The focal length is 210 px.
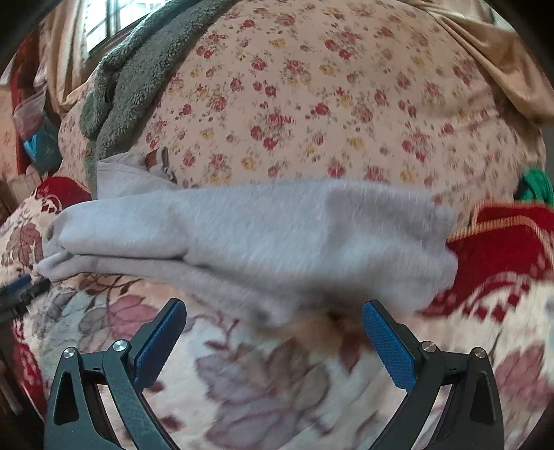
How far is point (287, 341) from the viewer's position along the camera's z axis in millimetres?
205

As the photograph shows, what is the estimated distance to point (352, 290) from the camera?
186mm

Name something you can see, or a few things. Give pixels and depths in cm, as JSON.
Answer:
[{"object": "floral cushion", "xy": [329, 104], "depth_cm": 29.4}]

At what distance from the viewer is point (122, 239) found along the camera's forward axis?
0.23 meters

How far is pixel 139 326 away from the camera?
0.21m

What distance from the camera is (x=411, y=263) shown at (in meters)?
0.20

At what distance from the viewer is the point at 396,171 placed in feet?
0.95

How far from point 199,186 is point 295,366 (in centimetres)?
32.1

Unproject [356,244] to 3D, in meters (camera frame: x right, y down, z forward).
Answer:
(0.085, 0.007, 0.208)

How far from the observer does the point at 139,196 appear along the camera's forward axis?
26.5cm

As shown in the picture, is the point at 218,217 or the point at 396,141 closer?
the point at 218,217

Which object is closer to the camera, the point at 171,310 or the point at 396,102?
the point at 171,310

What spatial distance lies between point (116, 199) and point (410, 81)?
53.9 cm

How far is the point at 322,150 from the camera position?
1.012 feet

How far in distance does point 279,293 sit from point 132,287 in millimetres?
225

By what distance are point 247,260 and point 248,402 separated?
0.443ft

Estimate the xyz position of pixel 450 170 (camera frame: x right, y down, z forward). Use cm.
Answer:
(30.7, -11.9, 26.1)

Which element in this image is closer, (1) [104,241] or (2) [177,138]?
(1) [104,241]
